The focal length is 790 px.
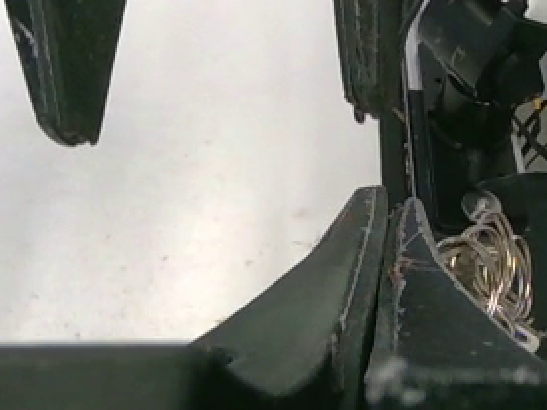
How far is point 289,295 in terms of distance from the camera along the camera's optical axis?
0.097m

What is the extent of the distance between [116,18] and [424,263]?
0.135m

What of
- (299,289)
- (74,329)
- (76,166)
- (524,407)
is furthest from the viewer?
(76,166)

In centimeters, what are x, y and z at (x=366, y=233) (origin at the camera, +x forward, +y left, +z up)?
(11.8, -1.4, -0.4)

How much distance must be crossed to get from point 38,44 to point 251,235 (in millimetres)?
376

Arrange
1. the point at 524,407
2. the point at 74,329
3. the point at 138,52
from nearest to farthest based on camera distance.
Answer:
the point at 524,407 < the point at 74,329 < the point at 138,52

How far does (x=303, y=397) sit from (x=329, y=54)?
2.085 ft

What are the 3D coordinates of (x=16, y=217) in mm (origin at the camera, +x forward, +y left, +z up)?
(559, 167, -7)

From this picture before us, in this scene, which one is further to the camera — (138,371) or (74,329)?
(74,329)

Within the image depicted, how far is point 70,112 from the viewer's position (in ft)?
0.622

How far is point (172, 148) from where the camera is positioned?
0.599m

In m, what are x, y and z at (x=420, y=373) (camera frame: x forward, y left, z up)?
(0.034, -0.006, -0.007)

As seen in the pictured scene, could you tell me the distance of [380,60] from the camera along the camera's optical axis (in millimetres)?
167

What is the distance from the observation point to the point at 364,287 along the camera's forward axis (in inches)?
3.87

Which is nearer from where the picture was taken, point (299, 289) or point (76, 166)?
point (299, 289)

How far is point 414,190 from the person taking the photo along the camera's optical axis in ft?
1.912

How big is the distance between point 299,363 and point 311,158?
0.528 m

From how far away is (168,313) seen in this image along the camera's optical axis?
520mm

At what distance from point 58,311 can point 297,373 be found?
471mm

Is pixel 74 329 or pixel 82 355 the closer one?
pixel 82 355

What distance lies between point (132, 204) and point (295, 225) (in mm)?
113

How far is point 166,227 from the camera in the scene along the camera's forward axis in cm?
55.7

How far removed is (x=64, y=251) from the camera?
0.544 meters
